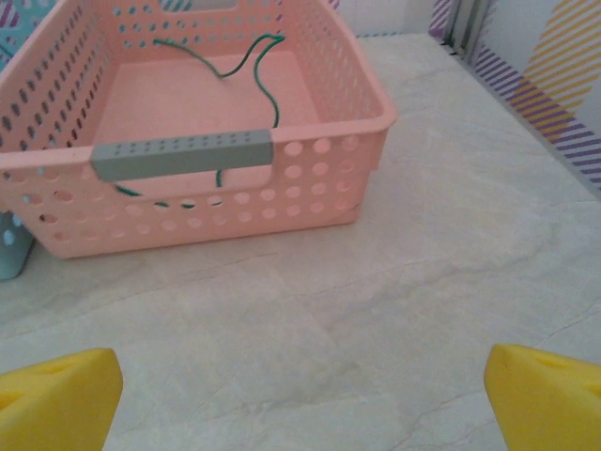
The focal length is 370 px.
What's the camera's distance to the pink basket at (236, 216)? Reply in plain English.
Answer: Approximately 0.214 m.
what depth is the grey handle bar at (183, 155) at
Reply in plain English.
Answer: Roughly 0.163 m from the viewpoint.
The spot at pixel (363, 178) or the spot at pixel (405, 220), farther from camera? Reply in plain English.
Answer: It's the spot at pixel (405, 220).
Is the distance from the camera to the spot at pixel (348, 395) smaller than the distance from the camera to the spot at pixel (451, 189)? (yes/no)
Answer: yes
